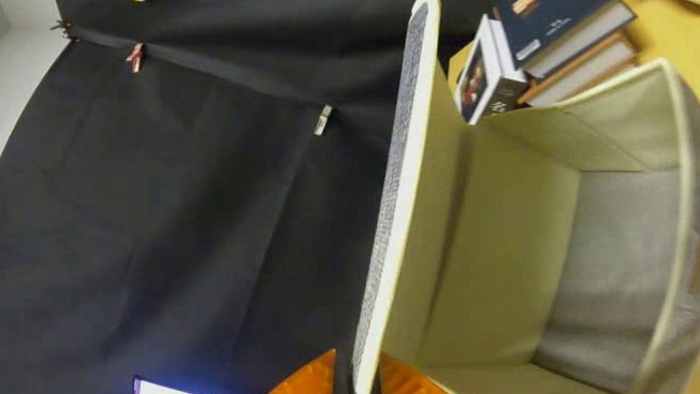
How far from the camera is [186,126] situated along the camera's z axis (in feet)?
3.143

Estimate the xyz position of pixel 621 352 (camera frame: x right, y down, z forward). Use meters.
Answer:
(0.247, 0.161, 0.218)

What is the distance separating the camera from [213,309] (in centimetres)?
87.5

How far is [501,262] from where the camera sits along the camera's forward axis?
307mm

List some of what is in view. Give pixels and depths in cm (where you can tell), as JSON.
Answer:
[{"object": "storage box", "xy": [629, 238], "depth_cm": 26.1}, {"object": "lid", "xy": [404, 205]}, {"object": "stacked dark hardcover books", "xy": [554, 6], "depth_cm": 29.2}]

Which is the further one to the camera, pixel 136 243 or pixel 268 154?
pixel 268 154

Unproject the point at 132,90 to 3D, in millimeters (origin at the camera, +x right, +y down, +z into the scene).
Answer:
(-697, -396, 928)

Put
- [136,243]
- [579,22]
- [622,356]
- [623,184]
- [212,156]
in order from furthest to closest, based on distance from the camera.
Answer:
1. [212,156]
2. [136,243]
3. [623,184]
4. [579,22]
5. [622,356]

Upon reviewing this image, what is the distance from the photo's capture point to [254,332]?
0.893 m

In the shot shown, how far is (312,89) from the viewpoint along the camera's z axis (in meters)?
1.027

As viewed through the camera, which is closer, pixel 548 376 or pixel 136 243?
pixel 548 376

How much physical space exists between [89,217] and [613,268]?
115.7 cm

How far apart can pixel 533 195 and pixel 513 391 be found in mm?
217

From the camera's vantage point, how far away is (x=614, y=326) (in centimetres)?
24.0

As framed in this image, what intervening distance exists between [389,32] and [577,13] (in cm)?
59.9

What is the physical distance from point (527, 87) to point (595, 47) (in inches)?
4.38

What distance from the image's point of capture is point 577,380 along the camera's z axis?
0.819ft

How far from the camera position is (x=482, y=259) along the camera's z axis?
301 millimetres
